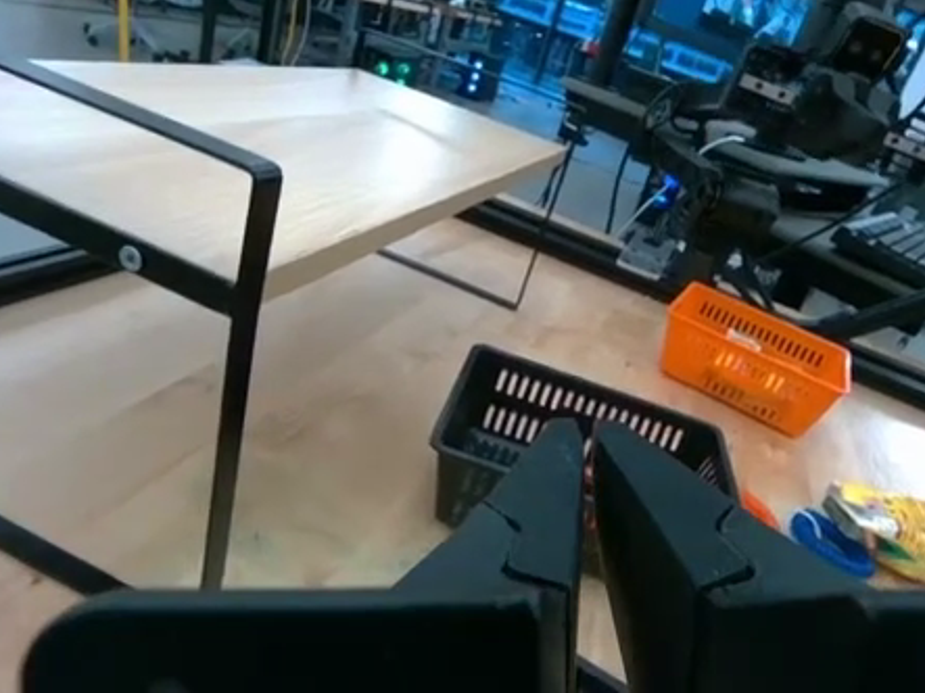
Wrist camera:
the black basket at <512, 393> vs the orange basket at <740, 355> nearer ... the black basket
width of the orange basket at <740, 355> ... 0.143 metres
